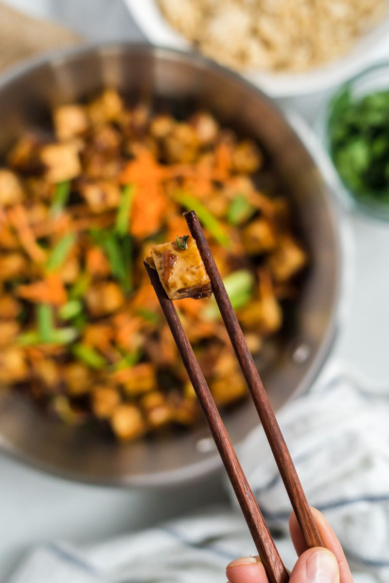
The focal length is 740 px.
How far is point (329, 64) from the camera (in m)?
0.484
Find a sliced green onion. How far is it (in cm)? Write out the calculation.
Pixel: (116, 255)
Edge pixels: (102, 229), (132, 288)
Size in the image = sqrt((132 - 102)^2 + (288 - 229)^2) = 66 px
Physical size ≈ 4.2 cm
Depth = focal length * physical size / size in the image = 740 * 4.2 / 66 = 47.1 cm
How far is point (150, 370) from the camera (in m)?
0.483
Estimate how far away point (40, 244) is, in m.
0.478
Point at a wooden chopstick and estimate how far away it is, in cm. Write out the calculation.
Pixel: (256, 390)
Edge pixels: (190, 210), (314, 546)
Size in the image = sqrt((314 - 190)^2 + (546 - 210)^2) = 358 px
Physical size ≈ 15.1 cm
Depth = focal length * physical size / size in the image = 740 * 15.1 / 358 = 31.2 cm
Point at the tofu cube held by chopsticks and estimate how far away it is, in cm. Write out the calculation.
Pixel: (181, 268)
Edge pixels: (163, 243), (201, 297)
Size in the image = sqrt((201 - 163)^2 + (297 - 243)^2) = 66 px
Physical size ≈ 2.6 cm
Depth = focal length * physical size / size in the image = 740 * 2.6 / 66 = 29.2 cm
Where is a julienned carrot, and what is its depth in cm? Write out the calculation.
Pixel: (26, 233)
Edge pixels: (12, 207), (40, 262)
Size in the image = sqrt((40 - 12)^2 + (262 - 207)^2) = 62 px
Physical size ≈ 3.9 cm
Depth = focal length * physical size / size in the image = 740 * 3.9 / 62 = 46.5 cm
